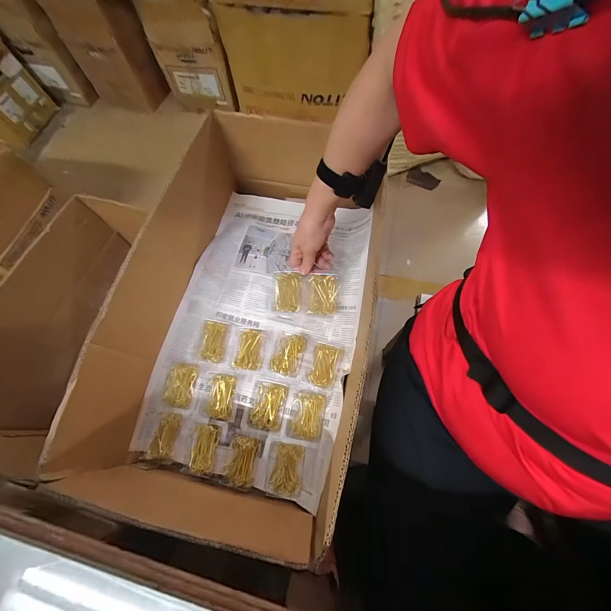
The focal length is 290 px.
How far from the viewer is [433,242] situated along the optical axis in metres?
1.221

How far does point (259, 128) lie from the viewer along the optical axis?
0.524 meters

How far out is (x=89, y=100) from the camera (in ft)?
5.928

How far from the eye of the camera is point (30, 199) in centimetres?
97.4

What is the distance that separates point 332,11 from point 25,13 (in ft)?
4.963

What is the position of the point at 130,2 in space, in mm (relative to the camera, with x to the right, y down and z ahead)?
(-762, -1317, 1278)

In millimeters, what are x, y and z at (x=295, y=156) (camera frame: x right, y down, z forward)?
(-20, -289, 571)

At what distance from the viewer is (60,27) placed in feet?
4.681

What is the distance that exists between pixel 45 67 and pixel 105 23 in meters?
0.640

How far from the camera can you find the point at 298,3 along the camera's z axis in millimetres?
1045

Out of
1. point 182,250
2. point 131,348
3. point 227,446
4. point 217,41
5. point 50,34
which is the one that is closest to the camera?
point 131,348

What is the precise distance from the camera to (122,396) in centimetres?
44.5

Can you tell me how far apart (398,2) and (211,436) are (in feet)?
4.292

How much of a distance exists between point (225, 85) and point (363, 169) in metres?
1.561

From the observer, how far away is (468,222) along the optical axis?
1251mm

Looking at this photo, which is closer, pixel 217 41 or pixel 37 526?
pixel 37 526

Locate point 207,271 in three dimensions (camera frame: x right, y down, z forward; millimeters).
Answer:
(-197, -68, 591)

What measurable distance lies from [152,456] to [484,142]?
1.952 ft

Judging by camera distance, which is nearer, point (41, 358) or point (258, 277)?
point (258, 277)

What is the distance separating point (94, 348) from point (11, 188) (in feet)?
3.074

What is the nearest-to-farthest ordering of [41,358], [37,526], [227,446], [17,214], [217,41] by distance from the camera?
[37,526], [227,446], [41,358], [17,214], [217,41]

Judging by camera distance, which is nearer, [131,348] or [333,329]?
[131,348]

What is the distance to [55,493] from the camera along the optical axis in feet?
1.039
